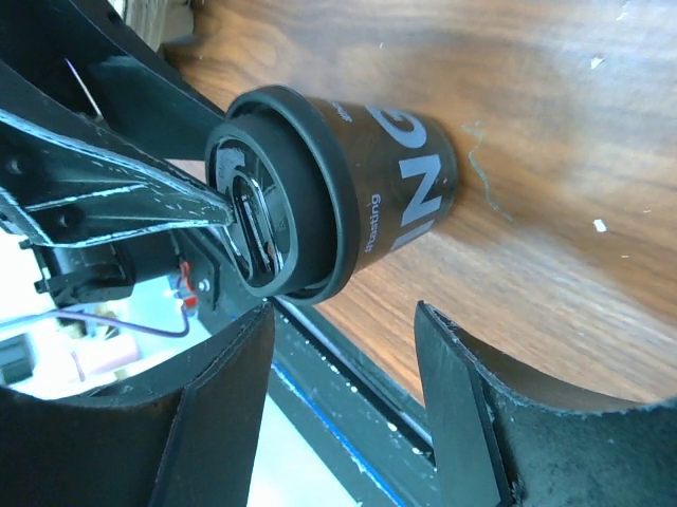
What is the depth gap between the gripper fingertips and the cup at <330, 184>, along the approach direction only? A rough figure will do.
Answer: 3cm
